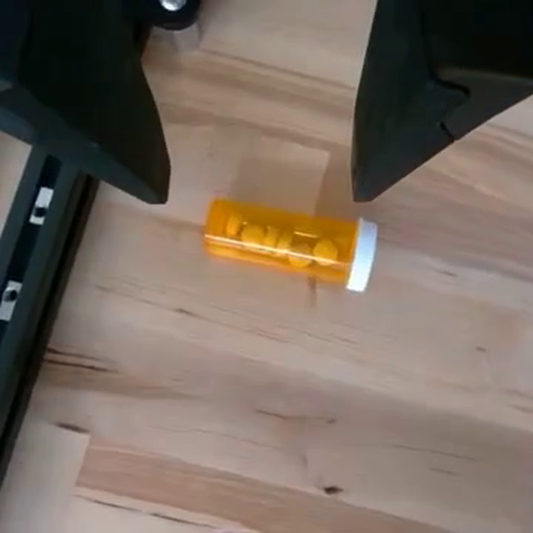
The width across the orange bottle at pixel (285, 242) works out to 2 cm.
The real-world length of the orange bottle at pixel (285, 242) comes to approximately 7 cm.
